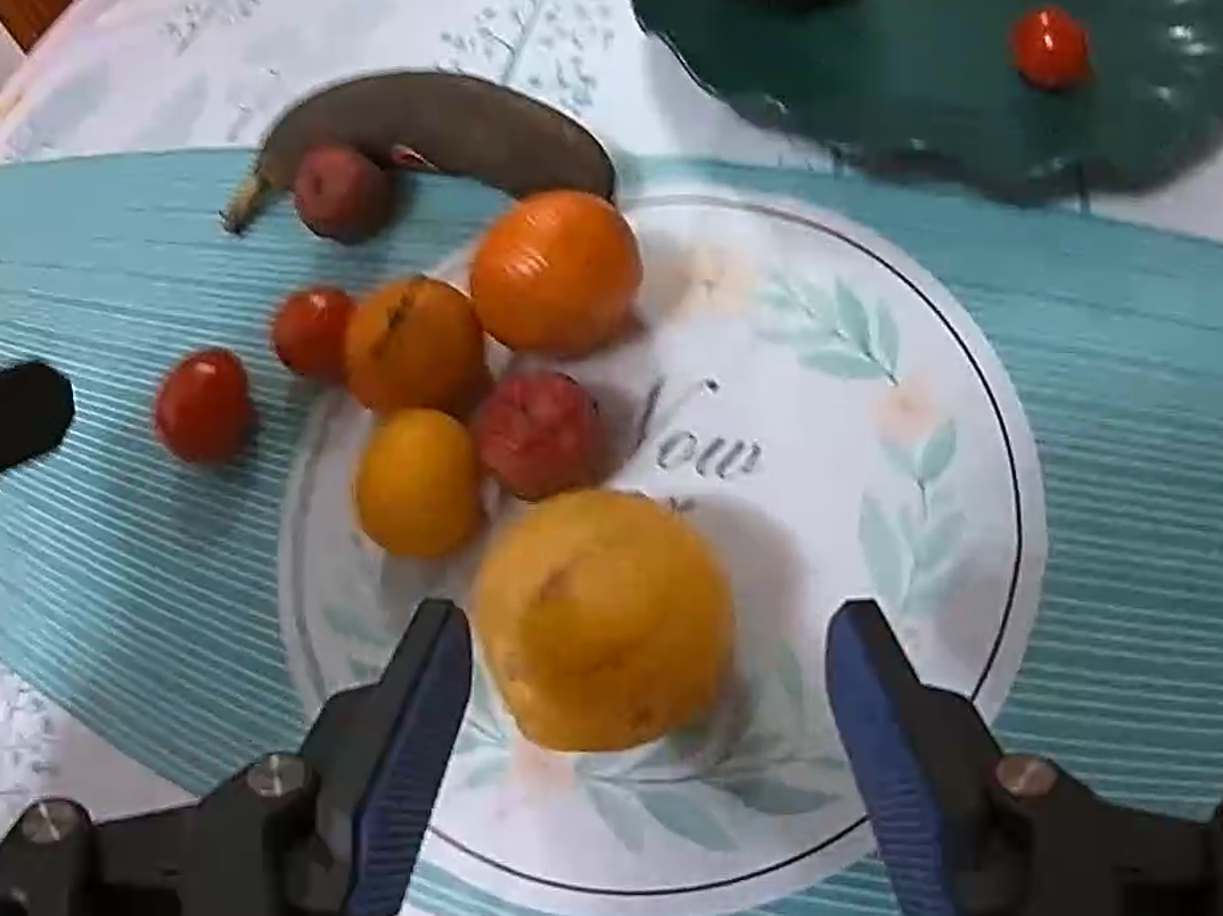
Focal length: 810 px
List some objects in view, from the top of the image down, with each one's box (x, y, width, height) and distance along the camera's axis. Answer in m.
- red tomato: [1011, 7, 79, 83]; 0.222 m
- brown banana: [222, 69, 394, 165]; 0.234 m
- orange fruit: [470, 190, 173, 166]; 0.193 m
- orange fruit: [344, 276, 145, 137]; 0.195 m
- red tomato: [271, 287, 84, 95]; 0.219 m
- red tomato: [154, 348, 100, 115]; 0.210 m
- orange fruit: [353, 409, 130, 150]; 0.185 m
- orange fruit: [470, 490, 266, 261]; 0.137 m

